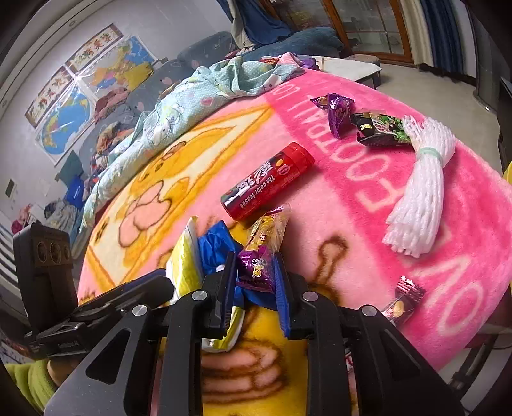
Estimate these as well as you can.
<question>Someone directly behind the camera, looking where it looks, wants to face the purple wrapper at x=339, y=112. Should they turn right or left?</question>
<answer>Right</answer>
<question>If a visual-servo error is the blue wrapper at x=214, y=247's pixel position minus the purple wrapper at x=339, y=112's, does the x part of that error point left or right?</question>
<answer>Left</answer>
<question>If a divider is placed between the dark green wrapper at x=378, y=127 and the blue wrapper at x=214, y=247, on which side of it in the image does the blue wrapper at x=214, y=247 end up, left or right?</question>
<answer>Left</answer>
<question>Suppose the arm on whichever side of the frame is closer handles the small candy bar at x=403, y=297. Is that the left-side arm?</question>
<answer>No</answer>
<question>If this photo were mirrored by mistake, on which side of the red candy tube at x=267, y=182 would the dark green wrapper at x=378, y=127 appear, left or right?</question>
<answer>Left</answer>
